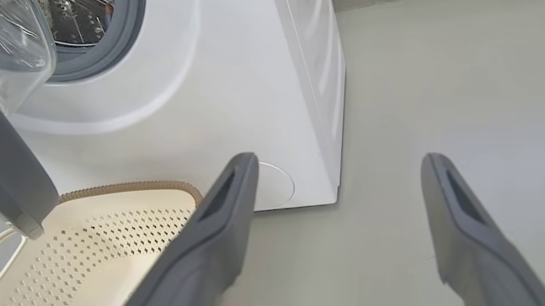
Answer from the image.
The range from the camera to the surface at (195, 180) is 613 millimetres.
The surface at (170, 56) appears at a camera distance of 485 millimetres.
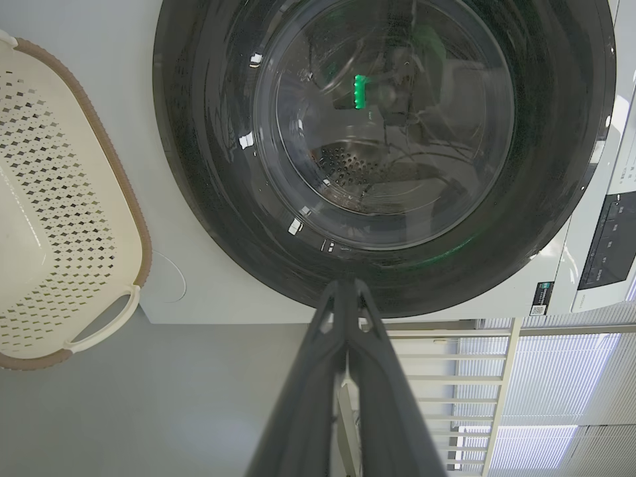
The range from the camera to the surface at (197, 152) is 362 millimetres.
The surface at (104, 423) appears at a camera distance of 518 millimetres.
